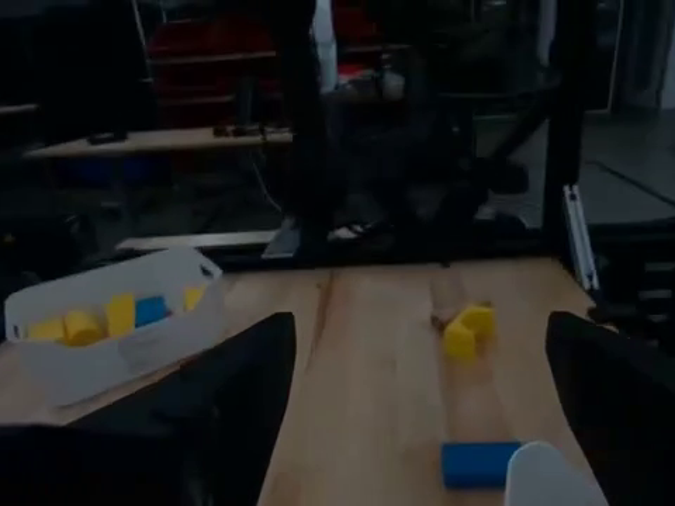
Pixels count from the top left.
- For the blue bar seen at (x=481, y=463) and the yellow block seen at (x=467, y=328), whose distance to the camera is larger?
- The yellow block
- What is the distance between the camera and the spot at (x=658, y=141) (centimetres)?
- 463.8 cm
- The spot at (x=501, y=295) farther than the spot at (x=523, y=85) by (centimetres)?
- 15.0 cm
